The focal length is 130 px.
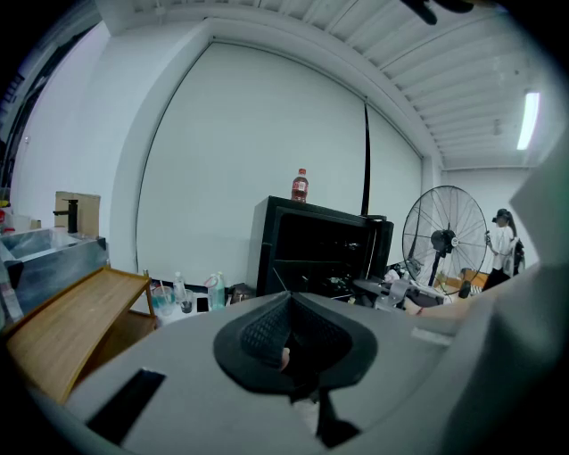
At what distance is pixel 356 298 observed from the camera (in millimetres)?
254

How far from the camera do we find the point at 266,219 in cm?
30.1

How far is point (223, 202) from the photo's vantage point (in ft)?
2.542

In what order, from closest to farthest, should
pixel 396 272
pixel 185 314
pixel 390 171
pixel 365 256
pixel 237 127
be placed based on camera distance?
pixel 365 256 → pixel 185 314 → pixel 237 127 → pixel 390 171 → pixel 396 272

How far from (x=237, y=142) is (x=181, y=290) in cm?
99.2

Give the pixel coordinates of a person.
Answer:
(504, 239)

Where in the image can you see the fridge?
(319, 249)

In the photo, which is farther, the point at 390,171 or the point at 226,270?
the point at 390,171

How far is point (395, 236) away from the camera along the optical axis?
57.25 inches

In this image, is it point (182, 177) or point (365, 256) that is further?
point (182, 177)

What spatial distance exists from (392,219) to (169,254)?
7.161ft

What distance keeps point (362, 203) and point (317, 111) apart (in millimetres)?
926

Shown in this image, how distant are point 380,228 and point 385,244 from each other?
5.5cm

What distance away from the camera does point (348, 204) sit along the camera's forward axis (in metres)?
1.093

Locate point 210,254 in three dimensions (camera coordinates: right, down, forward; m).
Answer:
(-0.458, 0.170, 0.772)

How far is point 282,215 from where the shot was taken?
12.19 inches

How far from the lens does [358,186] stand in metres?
1.122

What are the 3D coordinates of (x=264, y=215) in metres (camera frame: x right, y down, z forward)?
(-0.048, -0.029, 0.317)

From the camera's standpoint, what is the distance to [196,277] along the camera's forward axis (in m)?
0.750
